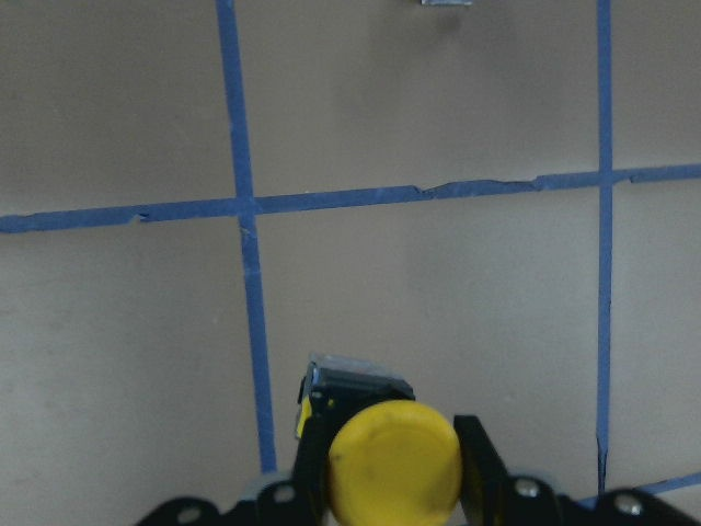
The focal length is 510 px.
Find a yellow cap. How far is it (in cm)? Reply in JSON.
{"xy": [395, 468], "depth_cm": 13.5}
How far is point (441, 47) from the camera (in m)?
0.309
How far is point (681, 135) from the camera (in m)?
0.351
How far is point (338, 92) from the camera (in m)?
0.300
